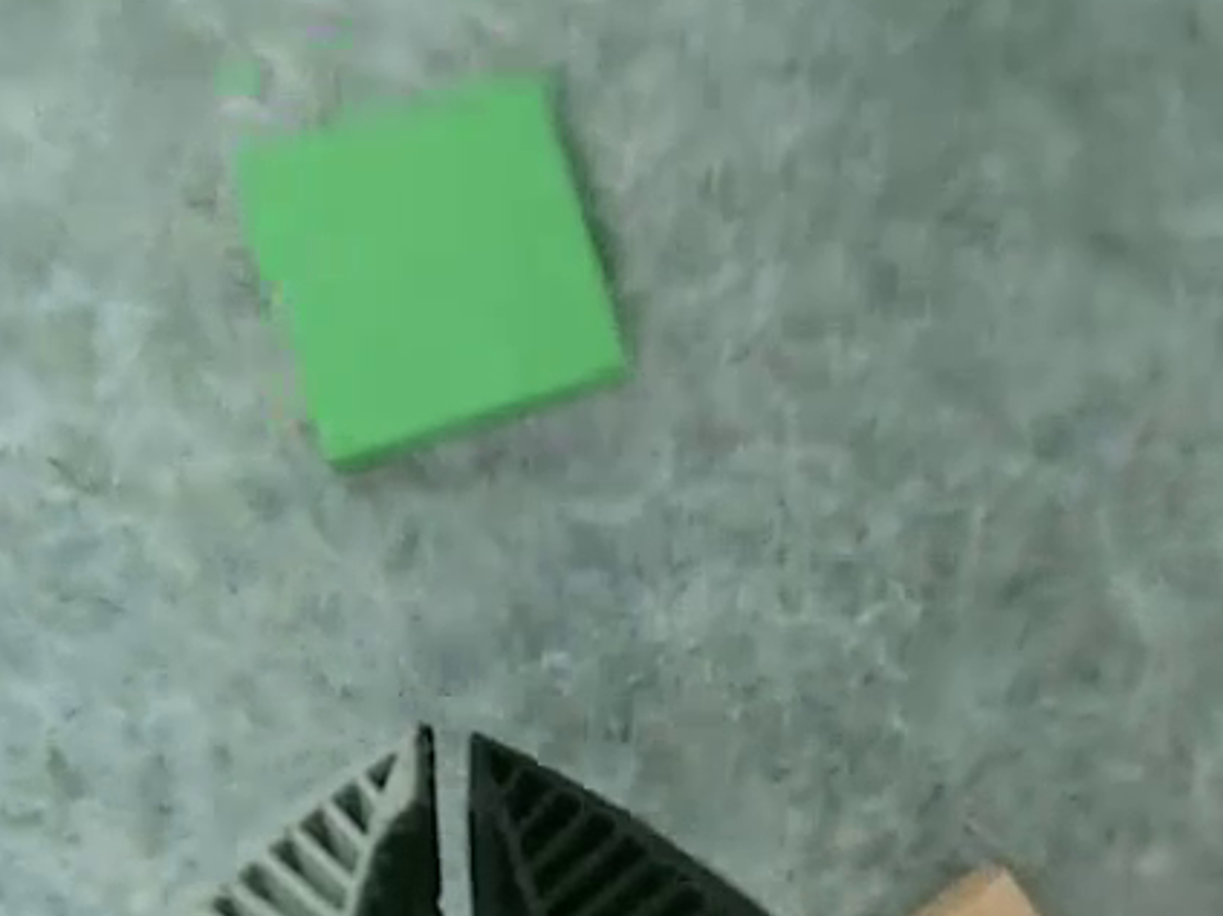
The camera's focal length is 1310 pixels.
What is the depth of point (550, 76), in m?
0.15
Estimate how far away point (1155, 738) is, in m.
0.16
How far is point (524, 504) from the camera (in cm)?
15.4
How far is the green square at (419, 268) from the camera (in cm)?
15.0
